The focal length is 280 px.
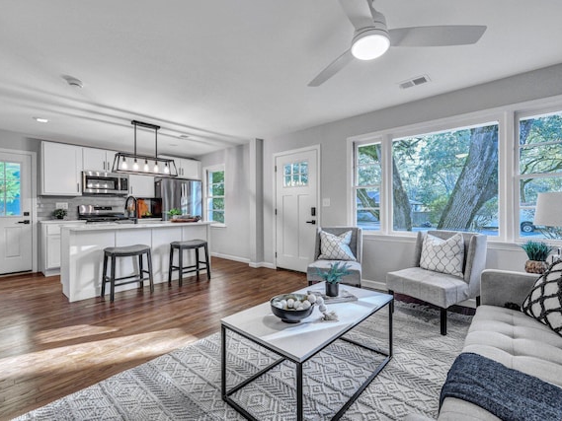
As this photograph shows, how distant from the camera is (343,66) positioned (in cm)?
203

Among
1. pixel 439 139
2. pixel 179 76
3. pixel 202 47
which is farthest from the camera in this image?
pixel 439 139

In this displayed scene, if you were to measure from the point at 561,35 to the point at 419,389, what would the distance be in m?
2.87

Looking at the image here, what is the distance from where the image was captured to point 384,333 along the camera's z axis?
2472 millimetres

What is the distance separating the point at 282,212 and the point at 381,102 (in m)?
2.42

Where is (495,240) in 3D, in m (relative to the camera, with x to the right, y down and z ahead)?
(2.28, 0.31, 2.93)

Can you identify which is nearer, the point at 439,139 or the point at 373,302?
the point at 373,302

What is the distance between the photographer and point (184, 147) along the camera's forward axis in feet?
20.1

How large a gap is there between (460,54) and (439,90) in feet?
2.49

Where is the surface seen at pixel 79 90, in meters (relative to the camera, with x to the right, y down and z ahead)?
(-2.22, -1.33, 3.17)

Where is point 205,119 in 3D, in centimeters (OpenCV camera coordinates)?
(-112, -136, 425)

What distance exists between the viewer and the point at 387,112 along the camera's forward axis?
3.72m

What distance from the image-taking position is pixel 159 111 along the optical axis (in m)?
3.89

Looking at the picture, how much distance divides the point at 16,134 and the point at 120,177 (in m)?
1.64

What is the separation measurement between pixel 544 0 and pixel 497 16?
0.25m

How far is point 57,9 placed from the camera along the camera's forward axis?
1.93 metres

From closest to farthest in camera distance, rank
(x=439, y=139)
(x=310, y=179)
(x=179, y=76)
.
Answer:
(x=179, y=76)
(x=439, y=139)
(x=310, y=179)

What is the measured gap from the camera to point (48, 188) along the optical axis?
497 centimetres

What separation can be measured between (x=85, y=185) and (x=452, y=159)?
6049 mm

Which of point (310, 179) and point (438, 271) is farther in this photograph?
point (310, 179)

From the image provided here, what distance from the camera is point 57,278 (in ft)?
15.2

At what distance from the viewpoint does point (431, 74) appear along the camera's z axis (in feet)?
9.16

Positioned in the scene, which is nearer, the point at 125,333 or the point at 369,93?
the point at 125,333
